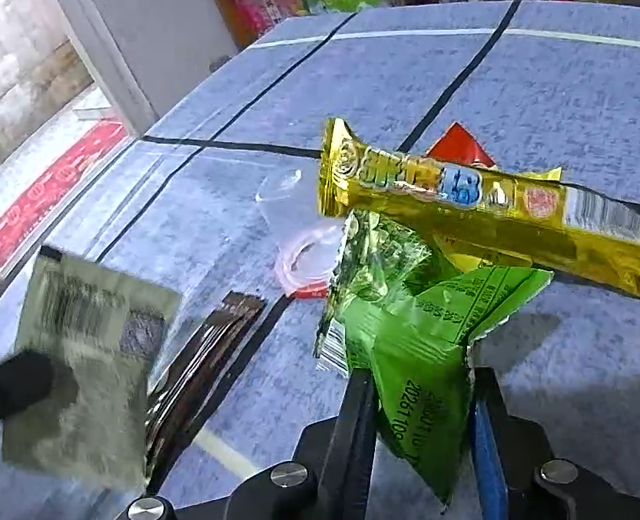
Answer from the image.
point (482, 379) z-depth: 4.2 inches
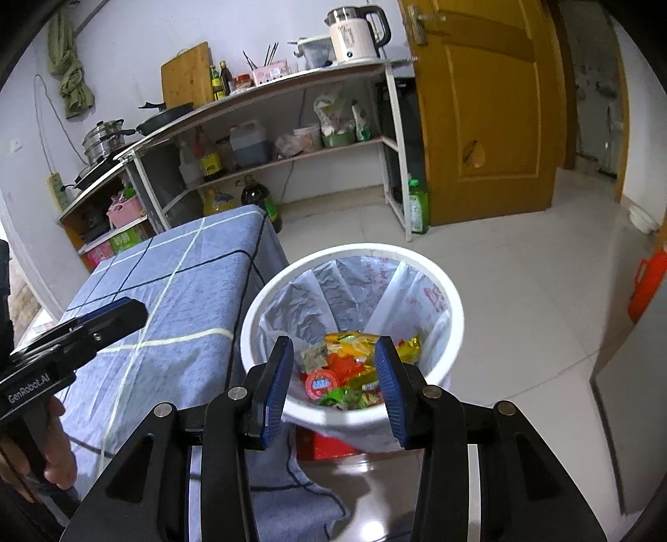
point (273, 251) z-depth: 19.8 inches
